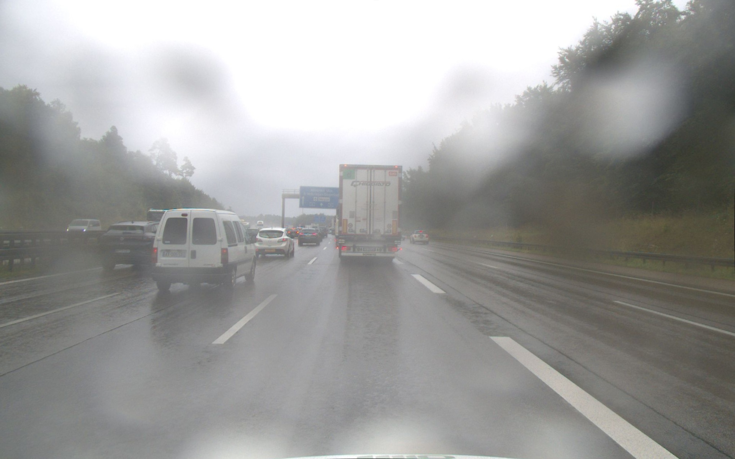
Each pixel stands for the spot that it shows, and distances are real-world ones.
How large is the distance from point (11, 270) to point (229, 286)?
9536 millimetres

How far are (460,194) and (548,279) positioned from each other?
20.6 feet

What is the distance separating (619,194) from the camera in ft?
166

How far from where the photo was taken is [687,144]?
42.0 metres

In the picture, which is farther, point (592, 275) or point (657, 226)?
point (657, 226)

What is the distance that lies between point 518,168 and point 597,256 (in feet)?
126

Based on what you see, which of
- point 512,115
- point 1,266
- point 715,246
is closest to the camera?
point 1,266

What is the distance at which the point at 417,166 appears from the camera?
25352 mm

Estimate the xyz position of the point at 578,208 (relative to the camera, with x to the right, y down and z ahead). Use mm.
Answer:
(20451, -1625, 61584)

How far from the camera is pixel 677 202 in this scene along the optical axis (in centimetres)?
4197

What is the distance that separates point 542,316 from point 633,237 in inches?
1084

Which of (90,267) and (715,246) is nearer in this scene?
(90,267)

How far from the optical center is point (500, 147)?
7627 centimetres

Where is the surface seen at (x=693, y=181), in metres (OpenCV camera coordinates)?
(19.28, -2.56, 37.18)

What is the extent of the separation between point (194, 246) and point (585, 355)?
9097mm

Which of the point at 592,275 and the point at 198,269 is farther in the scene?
the point at 592,275

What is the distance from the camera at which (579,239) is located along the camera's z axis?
43.7 metres

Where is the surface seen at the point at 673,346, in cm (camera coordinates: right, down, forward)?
(405, 155, 833)

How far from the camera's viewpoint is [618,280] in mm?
19746

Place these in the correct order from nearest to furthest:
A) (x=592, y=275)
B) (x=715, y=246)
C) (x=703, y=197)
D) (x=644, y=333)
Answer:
(x=644, y=333) < (x=592, y=275) < (x=715, y=246) < (x=703, y=197)

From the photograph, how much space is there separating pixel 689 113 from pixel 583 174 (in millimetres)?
24306

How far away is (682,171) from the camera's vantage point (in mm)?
42768

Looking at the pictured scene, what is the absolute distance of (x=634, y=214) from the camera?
1832 inches
